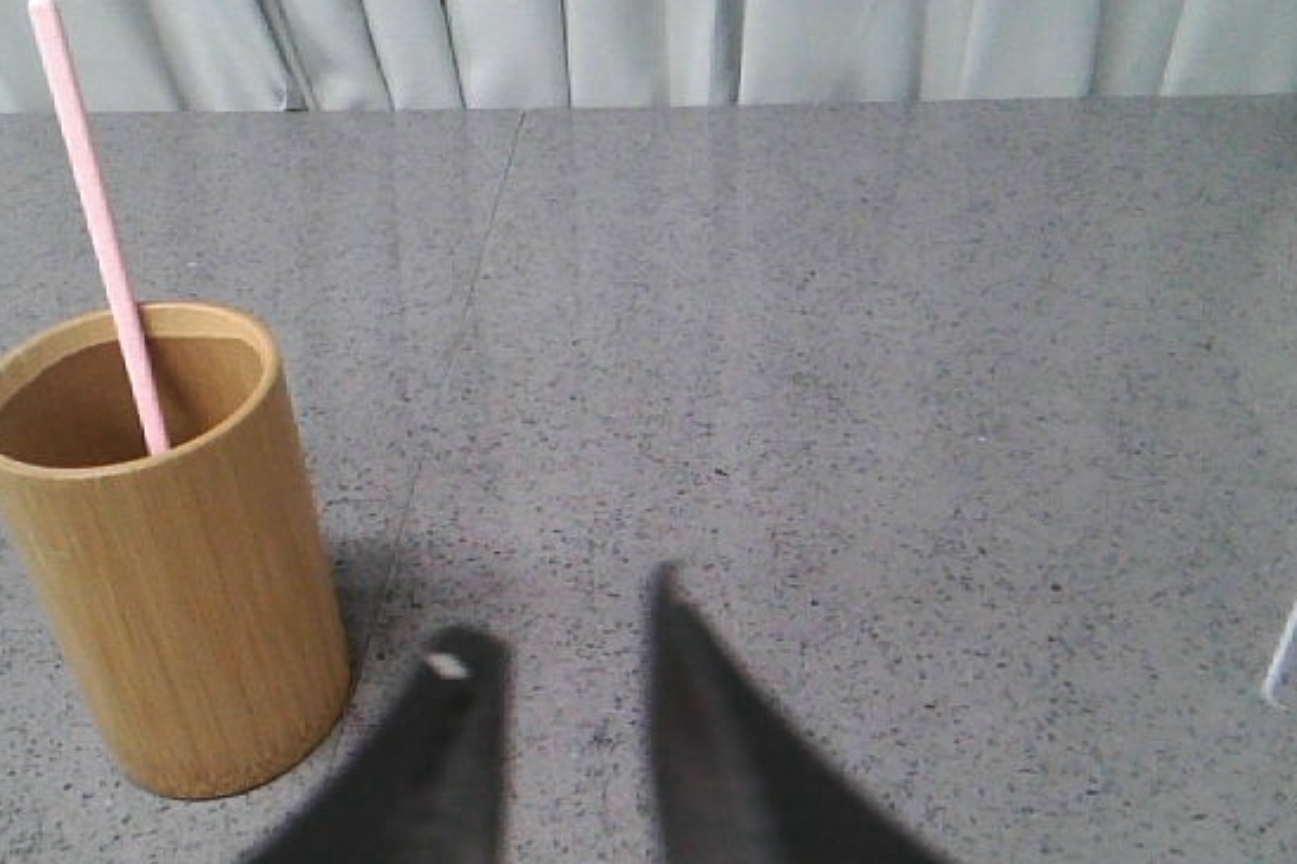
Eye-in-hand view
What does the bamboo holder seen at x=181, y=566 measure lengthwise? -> 0.149 m
